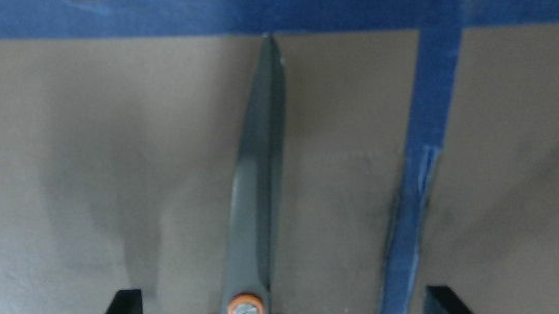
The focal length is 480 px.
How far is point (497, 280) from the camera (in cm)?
14.9
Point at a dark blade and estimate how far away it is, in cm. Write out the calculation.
Position in the image: (254, 203)
Opposite edges: (232, 199), (277, 202)
Span in pixels = sqrt((277 - 232)**2 + (202 - 199)**2) = 45 px
True span ~ 1.3 cm
Distance from the camera = focal length * true span / span in pixels = 480 * 1.3 / 45 = 13.9 cm
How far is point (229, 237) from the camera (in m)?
0.141
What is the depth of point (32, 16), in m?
0.114
